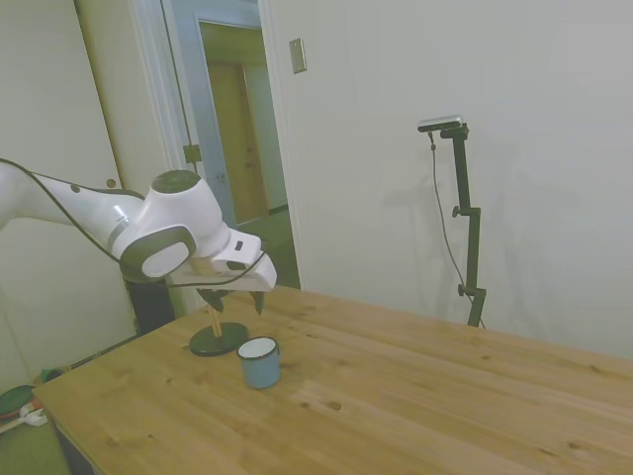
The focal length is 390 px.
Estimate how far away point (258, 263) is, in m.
0.676
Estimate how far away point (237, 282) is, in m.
0.715
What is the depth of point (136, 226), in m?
0.550
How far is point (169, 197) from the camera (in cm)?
55.2
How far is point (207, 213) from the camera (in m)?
0.592
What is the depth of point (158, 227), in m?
0.555
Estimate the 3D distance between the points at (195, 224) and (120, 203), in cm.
12.7
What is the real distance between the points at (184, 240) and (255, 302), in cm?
24.3
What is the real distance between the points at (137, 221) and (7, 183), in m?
0.161
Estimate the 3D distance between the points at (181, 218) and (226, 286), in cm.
20.3
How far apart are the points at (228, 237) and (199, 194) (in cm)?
10.8
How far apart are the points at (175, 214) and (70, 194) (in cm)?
15.0
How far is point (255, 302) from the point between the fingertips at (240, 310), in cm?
7.0
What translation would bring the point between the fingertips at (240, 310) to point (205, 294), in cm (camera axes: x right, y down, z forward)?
-6.3, -4.0, -4.4
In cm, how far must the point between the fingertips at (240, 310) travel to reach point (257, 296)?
9.1
